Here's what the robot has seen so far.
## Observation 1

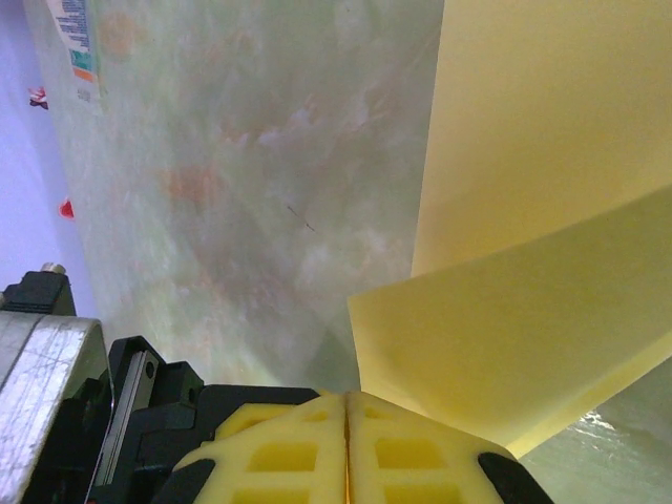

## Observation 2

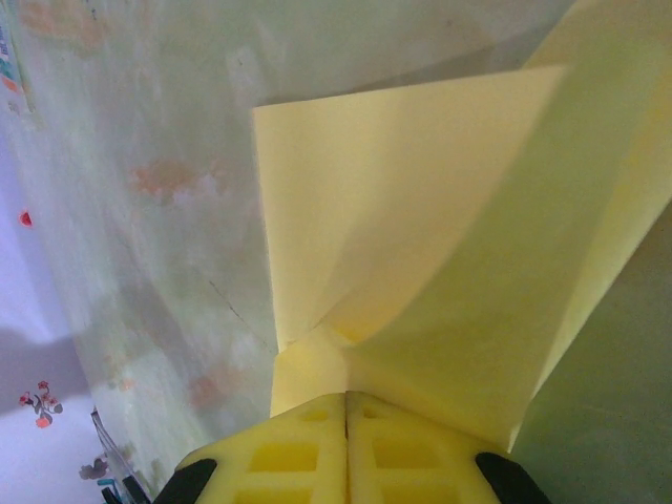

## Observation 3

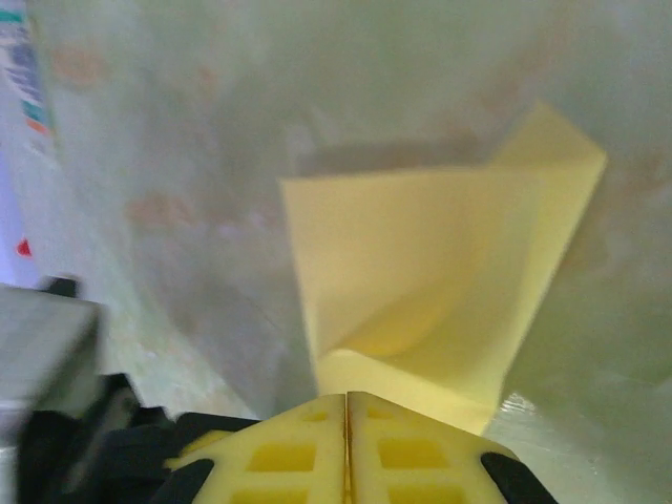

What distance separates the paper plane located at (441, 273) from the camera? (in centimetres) About 9.9 cm.
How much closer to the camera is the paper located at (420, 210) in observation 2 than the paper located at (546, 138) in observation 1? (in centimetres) 2.0 cm.
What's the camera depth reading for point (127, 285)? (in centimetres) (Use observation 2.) About 22.7 cm.
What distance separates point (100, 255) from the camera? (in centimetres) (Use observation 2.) About 26.2 cm.
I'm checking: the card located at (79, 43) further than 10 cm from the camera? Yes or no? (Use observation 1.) Yes.
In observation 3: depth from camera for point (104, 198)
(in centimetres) About 27.3 cm.
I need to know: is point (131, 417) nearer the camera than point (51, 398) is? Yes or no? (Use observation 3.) No.
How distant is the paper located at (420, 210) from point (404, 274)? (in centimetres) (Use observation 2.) About 1.2 cm.
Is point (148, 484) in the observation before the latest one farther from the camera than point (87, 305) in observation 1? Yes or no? No.
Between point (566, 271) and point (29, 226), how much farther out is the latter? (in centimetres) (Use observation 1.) About 52.5 cm.
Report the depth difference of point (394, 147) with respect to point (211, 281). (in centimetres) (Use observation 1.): About -12.1 cm.
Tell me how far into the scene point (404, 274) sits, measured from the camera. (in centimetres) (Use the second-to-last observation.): About 7.2 cm.
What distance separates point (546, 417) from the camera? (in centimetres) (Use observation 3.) About 8.8 cm.
